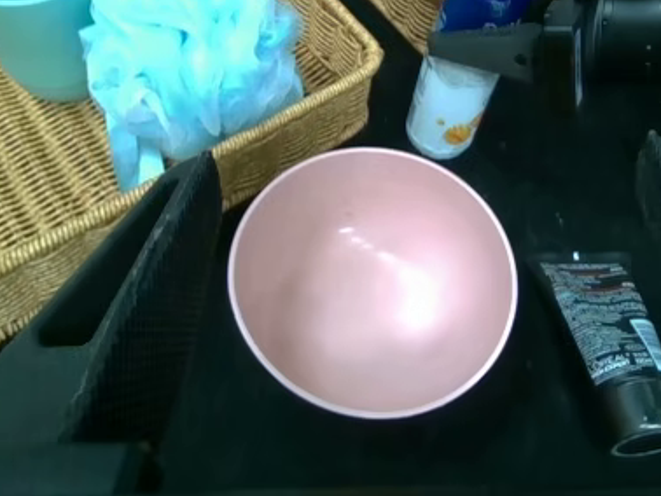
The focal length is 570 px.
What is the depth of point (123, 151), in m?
0.336
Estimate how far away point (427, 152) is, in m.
0.412
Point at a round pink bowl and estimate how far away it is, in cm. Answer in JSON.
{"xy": [376, 276], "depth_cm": 35.2}
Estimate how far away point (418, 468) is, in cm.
30.6
